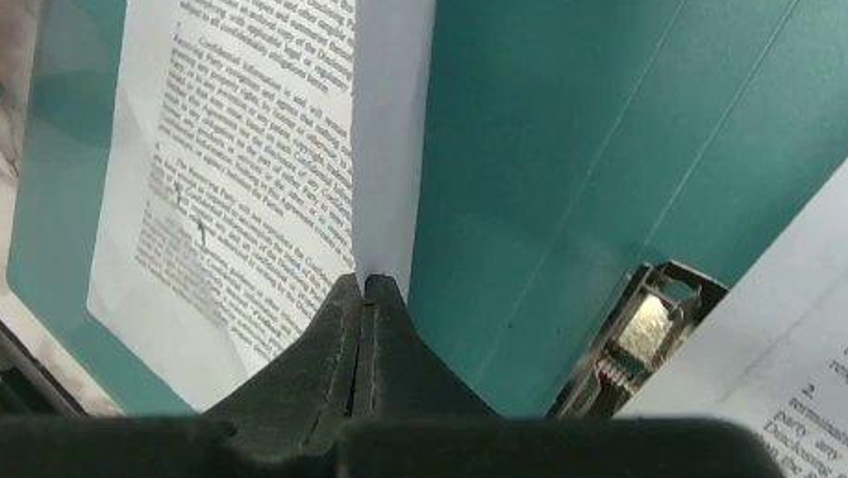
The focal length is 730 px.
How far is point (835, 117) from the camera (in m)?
0.150
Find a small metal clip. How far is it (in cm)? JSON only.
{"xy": [671, 297], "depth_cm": 17.5}
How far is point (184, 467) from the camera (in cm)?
3.5
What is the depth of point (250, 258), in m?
0.258
